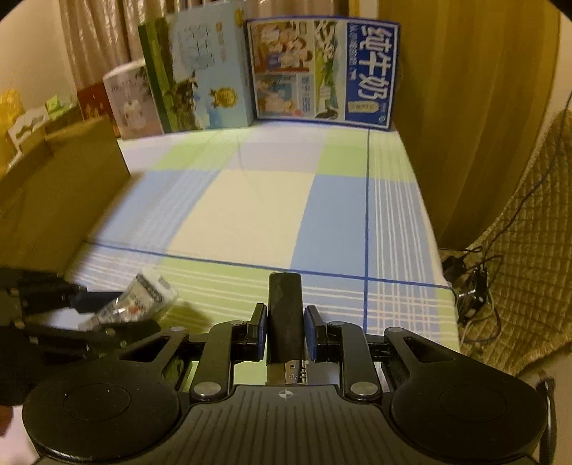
Locate the cardboard box and estimate the distance from the camera (cm). x=60, y=193, 26 cm
How far is the spot at pixel x=209, y=52 beyond the spot at pixel x=193, y=312 as seen from the camera? Round it. Tell me briefly. About 14 cm further away.
How far do you reckon the spot at pixel x=282, y=106 is from the spot at pixel x=361, y=88? Round it. Tell me briefly. Roughly 16 cm.
